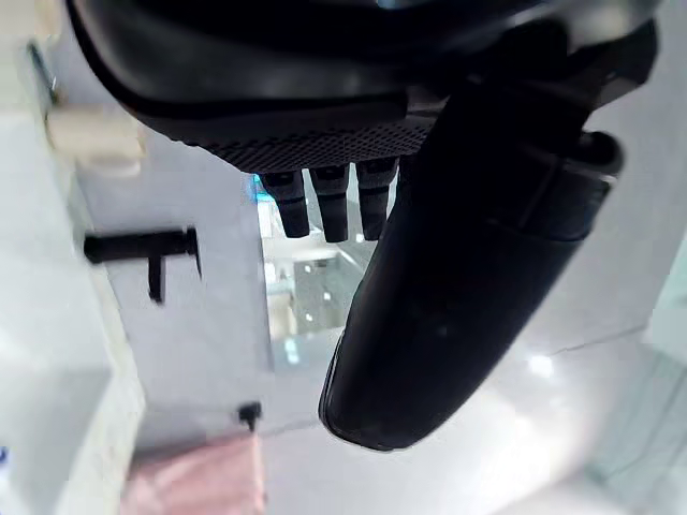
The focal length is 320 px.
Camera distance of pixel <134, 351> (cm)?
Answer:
Estimated at 68.6 centimeters.
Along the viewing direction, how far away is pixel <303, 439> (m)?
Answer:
Around 0.940 meters.
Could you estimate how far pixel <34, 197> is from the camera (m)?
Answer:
Roughly 0.446 meters.
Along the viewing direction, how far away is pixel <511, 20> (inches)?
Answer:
That's 1.6 inches.
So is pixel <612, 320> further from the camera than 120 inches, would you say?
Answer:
No
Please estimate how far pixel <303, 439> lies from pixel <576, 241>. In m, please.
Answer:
The distance is about 1.034 meters.
